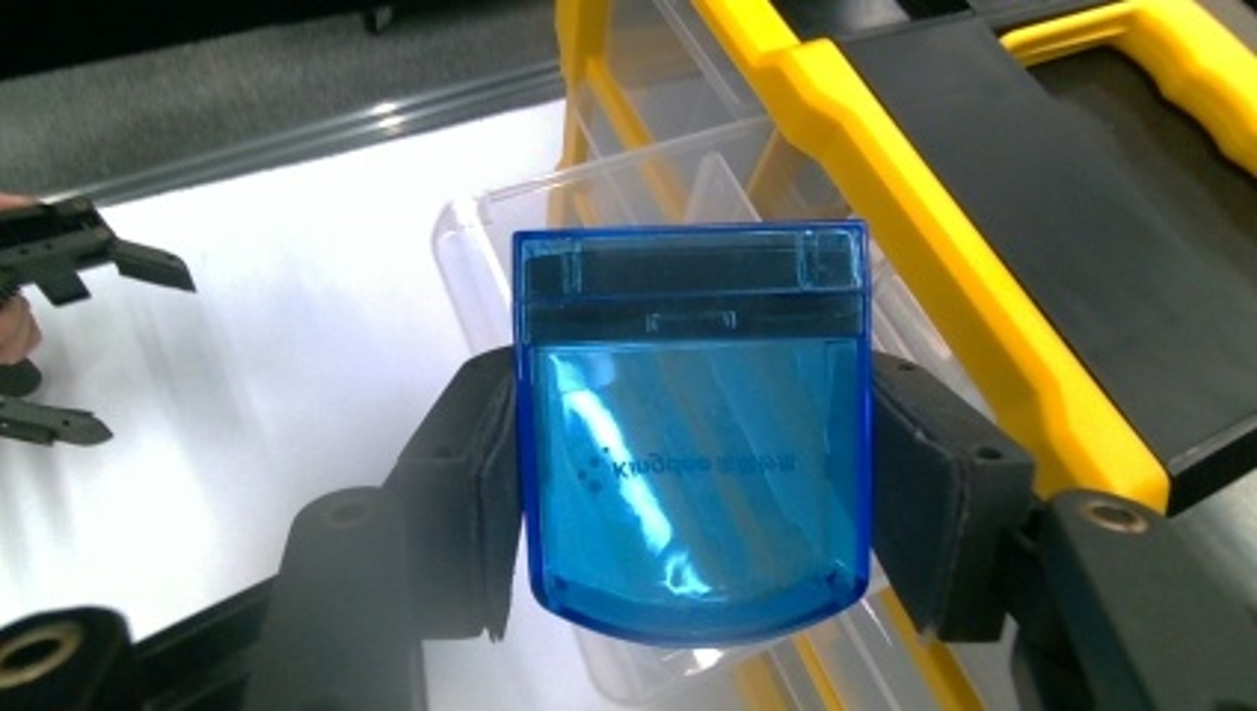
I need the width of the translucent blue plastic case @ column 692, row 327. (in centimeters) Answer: 4.5
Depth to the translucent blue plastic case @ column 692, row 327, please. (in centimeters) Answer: 8.5
